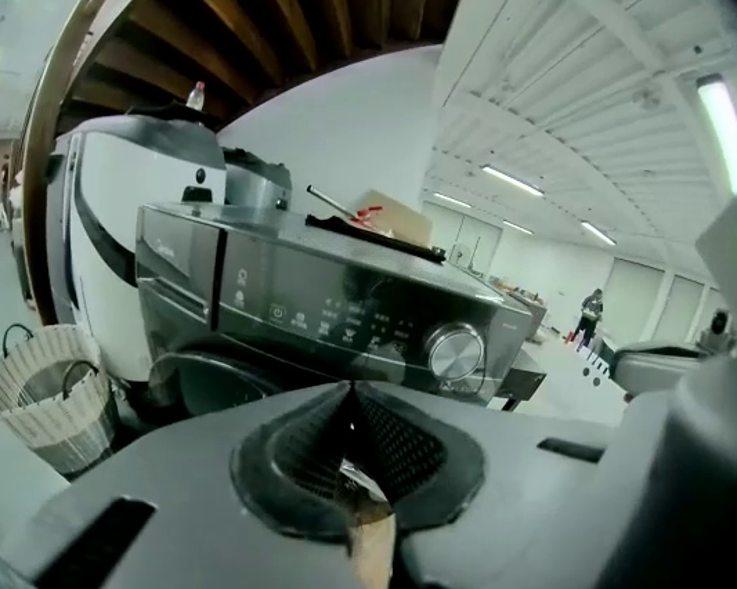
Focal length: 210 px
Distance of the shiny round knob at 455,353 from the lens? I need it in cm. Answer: 21.1
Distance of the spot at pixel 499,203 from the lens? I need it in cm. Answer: 413.3
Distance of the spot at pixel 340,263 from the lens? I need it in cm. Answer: 20.3
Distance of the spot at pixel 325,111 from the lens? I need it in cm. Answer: 120.5
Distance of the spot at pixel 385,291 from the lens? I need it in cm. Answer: 21.0
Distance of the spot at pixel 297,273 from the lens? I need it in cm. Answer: 20.6
